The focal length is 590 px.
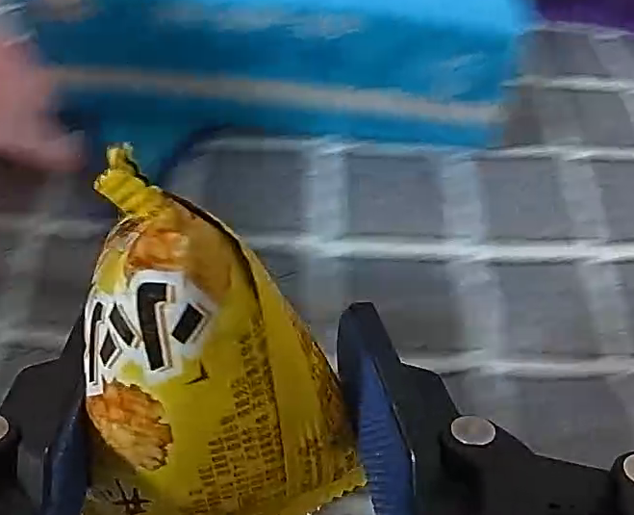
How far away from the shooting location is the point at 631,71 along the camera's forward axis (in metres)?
0.220

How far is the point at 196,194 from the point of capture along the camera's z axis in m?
0.178

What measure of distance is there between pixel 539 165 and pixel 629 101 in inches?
2.48

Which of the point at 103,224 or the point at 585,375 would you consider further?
the point at 103,224

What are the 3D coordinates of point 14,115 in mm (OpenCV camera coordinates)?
(-95, -43, 166)

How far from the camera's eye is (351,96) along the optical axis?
0.174 meters

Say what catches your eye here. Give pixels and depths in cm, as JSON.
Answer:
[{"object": "yellow snack packet", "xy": [210, 404], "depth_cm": 8.7}]

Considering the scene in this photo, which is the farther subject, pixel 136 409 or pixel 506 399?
pixel 506 399

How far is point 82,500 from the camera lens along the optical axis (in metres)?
0.084

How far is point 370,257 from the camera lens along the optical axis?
0.168 meters

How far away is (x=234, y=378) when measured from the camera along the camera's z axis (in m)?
0.088

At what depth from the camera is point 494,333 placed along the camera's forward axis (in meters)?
0.155

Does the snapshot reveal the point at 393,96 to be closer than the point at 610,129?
Yes

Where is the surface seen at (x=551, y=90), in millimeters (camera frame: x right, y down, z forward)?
(93, -61, 211)

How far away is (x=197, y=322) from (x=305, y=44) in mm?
102

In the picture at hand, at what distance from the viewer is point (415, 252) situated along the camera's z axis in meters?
0.169

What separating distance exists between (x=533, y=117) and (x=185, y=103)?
0.405ft

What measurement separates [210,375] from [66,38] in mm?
130
